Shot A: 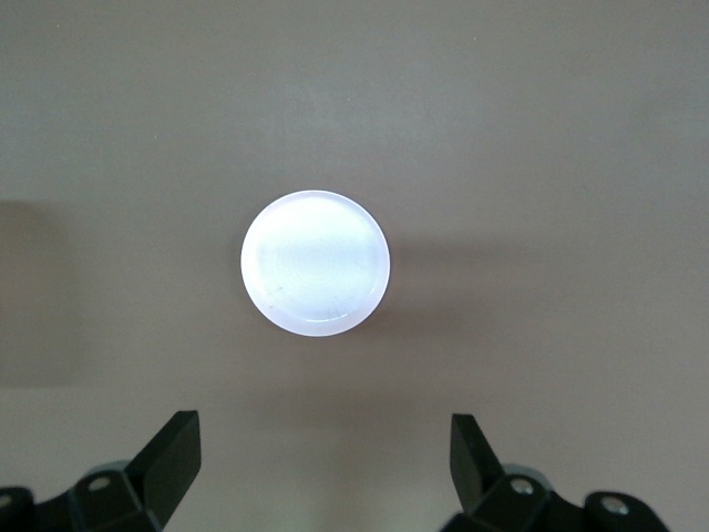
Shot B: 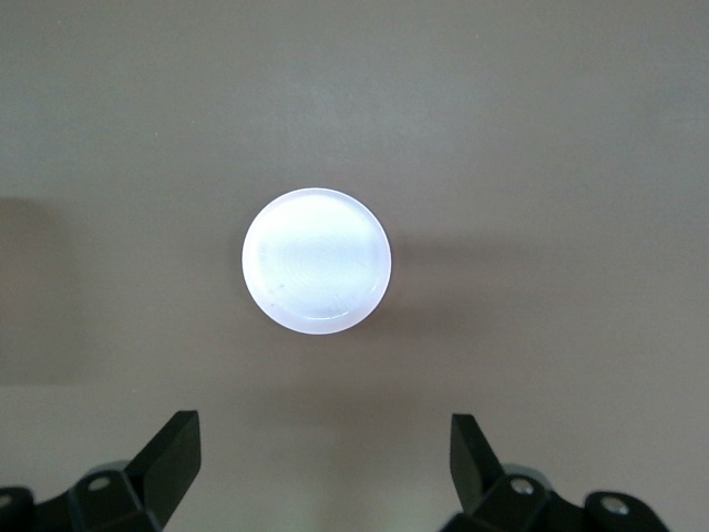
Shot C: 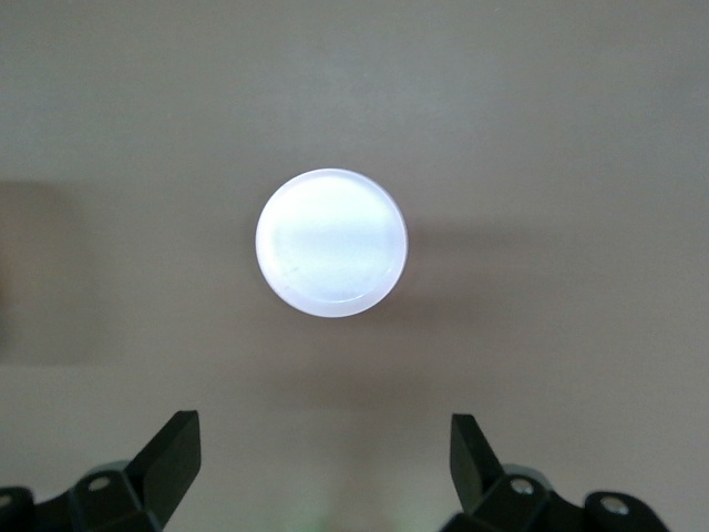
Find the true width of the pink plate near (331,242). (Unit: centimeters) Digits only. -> 18.7
